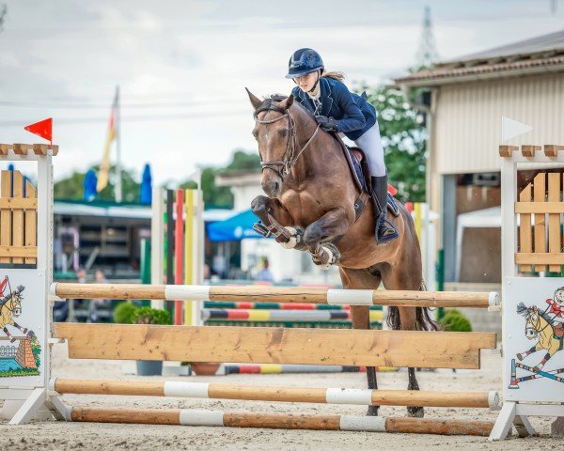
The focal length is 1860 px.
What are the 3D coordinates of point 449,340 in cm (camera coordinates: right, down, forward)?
(90, 62, 999)

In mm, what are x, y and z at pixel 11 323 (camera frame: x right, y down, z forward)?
(-1586, 577, 10901)

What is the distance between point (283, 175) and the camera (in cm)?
1003

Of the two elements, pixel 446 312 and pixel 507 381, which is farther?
pixel 446 312

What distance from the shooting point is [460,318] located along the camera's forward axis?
783 inches

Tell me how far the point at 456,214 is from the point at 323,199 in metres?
20.4

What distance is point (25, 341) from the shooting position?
10863 mm

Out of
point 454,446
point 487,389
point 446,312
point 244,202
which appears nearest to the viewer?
point 454,446

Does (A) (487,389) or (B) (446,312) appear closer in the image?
(A) (487,389)

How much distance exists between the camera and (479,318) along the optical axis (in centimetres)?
2842

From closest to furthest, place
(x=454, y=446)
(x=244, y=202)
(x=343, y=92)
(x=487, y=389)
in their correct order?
(x=454, y=446), (x=343, y=92), (x=487, y=389), (x=244, y=202)

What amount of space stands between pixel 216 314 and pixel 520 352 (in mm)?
8150

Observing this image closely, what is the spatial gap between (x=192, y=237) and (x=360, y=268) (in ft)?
20.4

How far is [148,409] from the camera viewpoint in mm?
11062

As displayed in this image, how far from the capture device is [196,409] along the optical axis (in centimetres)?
1246

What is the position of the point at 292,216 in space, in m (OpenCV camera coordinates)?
(0.06, -0.05, 10.73)

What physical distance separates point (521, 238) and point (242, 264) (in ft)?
134

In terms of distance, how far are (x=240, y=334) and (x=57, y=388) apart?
51.3 inches

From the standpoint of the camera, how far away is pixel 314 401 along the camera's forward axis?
10.3 meters

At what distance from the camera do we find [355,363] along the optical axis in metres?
10.1

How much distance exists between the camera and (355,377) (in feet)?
61.0

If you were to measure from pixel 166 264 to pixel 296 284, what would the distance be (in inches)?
502

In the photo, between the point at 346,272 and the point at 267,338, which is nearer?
the point at 267,338
